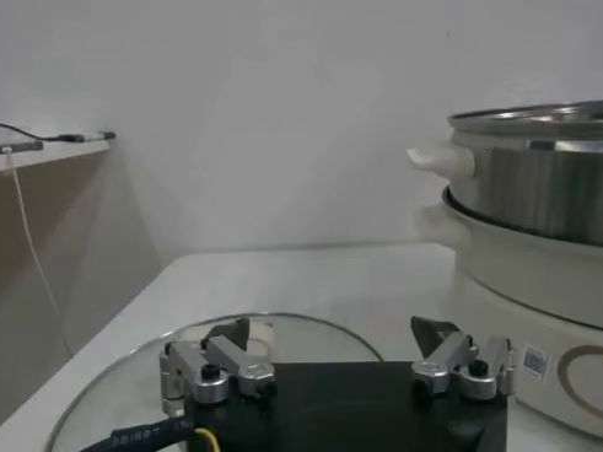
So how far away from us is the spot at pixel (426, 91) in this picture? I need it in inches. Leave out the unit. 24.6
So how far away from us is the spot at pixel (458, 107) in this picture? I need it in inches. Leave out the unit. 24.7
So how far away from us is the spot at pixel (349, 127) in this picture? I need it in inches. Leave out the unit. 25.8
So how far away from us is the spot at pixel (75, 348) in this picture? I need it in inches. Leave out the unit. 33.6
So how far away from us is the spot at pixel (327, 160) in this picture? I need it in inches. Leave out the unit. 26.6
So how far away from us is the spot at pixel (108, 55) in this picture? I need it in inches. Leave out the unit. 26.3
